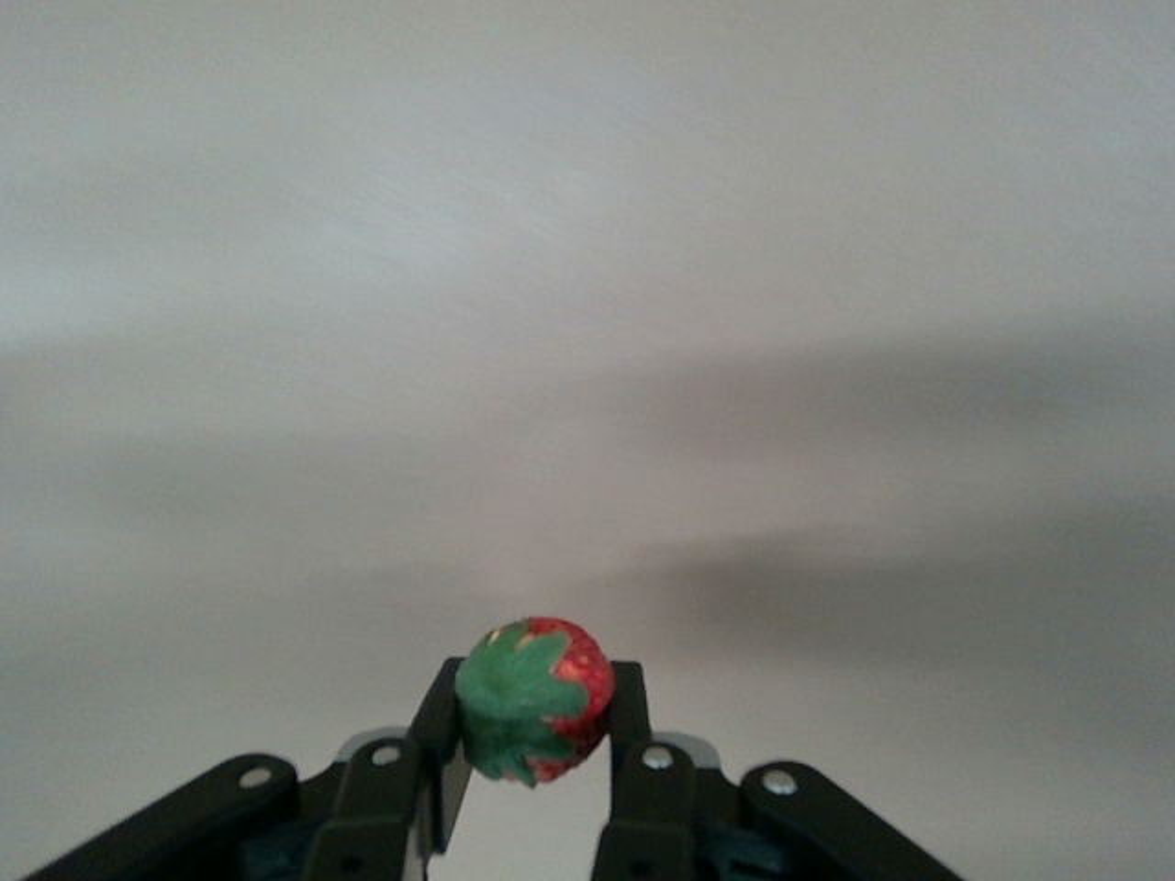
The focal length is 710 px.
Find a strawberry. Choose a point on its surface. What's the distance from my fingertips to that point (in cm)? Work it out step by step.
Where the fingertips would meet: at (545, 701), depth: about 16.4 cm
Strawberry: at (537, 683), depth: about 12.7 cm
Forward = object depth - fingertip depth = 12.7 - 16.4 = -3.7 cm
Right of the fingertips: about 0.1 cm
Down from the fingertips: about -1.7 cm
Distance = sqrt(forward^2 + right^2 + down^2) = sqrt((-3.7)^2 + 0.1^2 + (-1.7)^2) = 4.1 cm
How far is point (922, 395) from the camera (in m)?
0.219
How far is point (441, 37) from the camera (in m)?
0.218
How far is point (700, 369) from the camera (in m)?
0.228
